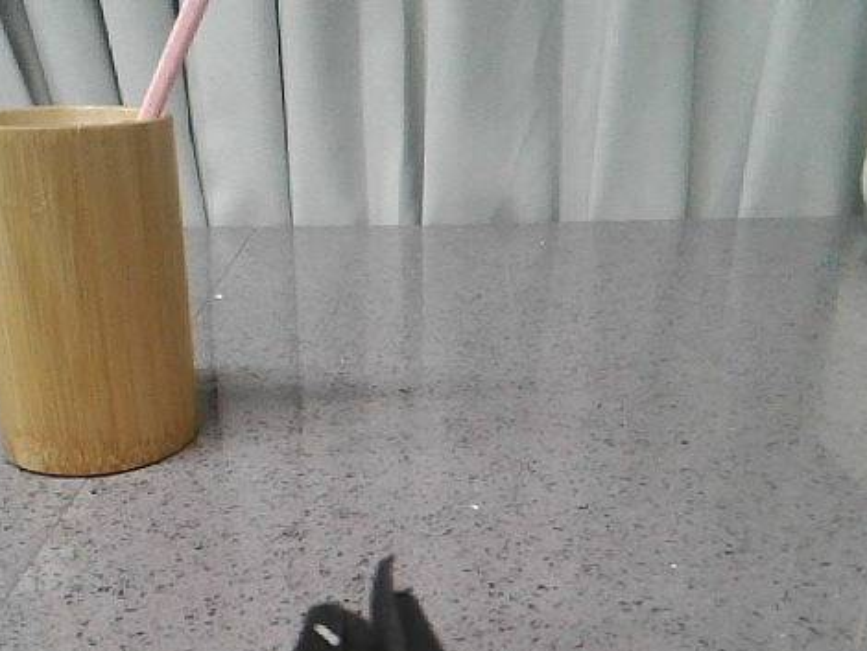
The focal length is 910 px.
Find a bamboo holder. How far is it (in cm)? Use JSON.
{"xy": [76, 286], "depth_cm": 32.5}
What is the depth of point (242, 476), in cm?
35.3
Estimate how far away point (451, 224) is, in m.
0.76
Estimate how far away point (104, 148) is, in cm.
31.2
